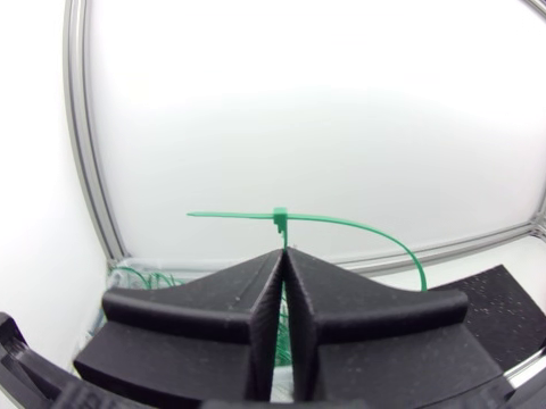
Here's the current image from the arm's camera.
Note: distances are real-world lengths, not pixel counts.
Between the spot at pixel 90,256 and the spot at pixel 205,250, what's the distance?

25.7 cm

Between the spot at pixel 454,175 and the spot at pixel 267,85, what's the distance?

46.9 cm

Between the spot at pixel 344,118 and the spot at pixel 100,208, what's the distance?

49.9 cm

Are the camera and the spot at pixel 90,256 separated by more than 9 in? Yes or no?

Yes

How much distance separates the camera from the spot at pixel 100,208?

43.4 cm

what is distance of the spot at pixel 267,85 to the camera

39.4 cm

